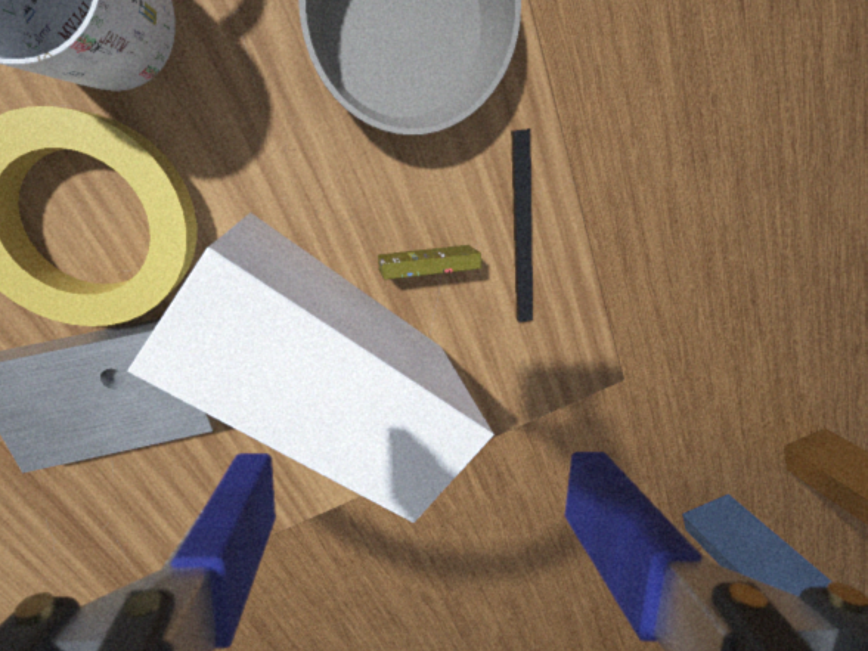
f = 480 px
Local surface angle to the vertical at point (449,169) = 90 degrees
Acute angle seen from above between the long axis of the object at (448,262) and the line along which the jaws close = 5 degrees
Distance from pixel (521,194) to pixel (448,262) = 2.7 in
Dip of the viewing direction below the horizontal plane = 67 degrees
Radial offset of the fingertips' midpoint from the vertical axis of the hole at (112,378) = 6.2 in
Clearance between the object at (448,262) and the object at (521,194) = 1.2 in
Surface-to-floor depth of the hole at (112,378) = 0.3 in
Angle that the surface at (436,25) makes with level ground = 0 degrees
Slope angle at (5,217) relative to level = 90 degrees
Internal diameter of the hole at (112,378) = 0.5 in
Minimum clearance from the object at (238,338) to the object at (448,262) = 0.7 in
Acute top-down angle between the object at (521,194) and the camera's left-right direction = 85 degrees
